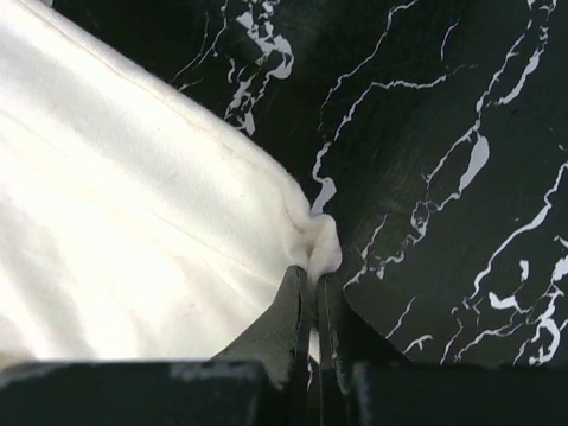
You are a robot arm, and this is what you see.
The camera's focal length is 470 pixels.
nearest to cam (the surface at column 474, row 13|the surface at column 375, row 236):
surface at column 474, row 13
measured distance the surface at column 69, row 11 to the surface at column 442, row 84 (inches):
6.4
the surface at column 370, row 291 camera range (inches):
9.3
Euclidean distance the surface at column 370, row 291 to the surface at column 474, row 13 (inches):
5.4
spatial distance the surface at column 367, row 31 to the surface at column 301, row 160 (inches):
2.5
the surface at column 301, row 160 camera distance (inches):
8.5
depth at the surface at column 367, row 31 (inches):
7.7
